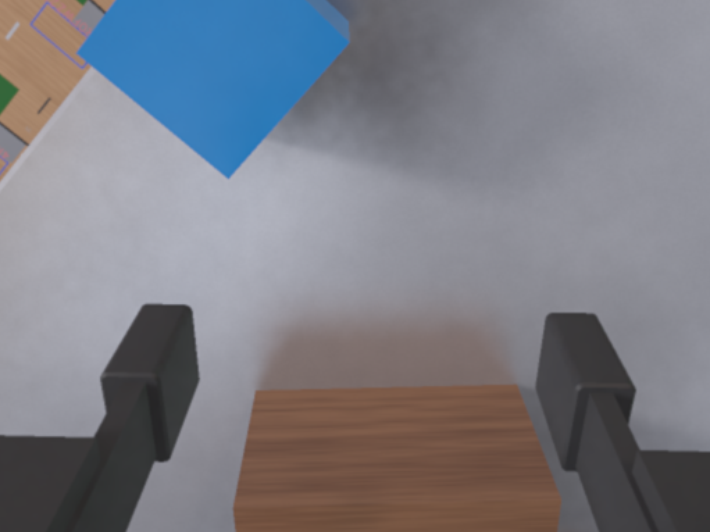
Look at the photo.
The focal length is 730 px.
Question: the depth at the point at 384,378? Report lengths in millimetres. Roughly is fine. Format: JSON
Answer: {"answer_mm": 265}

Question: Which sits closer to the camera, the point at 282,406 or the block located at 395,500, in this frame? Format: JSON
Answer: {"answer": "block located at 395,500"}

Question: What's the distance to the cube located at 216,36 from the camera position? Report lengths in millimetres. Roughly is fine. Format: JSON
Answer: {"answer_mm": 172}

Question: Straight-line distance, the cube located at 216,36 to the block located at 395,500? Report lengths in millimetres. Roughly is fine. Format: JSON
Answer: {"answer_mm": 136}

